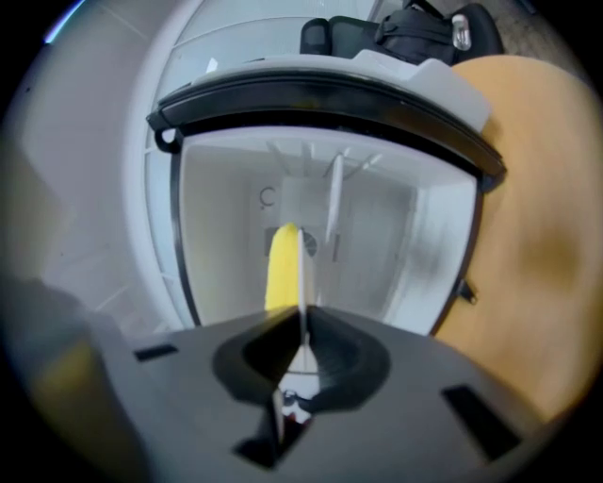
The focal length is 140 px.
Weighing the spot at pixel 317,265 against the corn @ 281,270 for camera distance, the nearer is the corn @ 281,270.
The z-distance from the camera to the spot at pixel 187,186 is 139 millimeters.
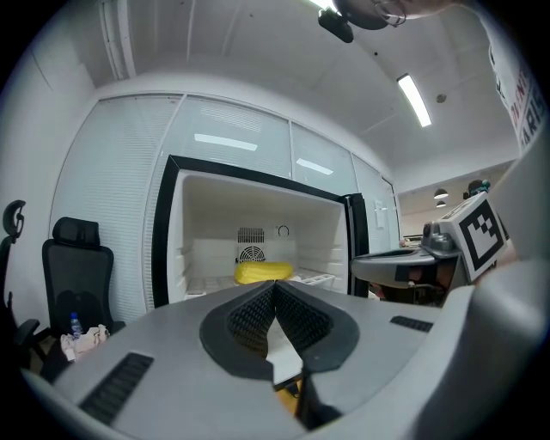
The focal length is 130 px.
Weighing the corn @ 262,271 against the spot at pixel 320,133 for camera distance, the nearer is the corn @ 262,271.
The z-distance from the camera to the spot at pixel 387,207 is 2001 millimeters.
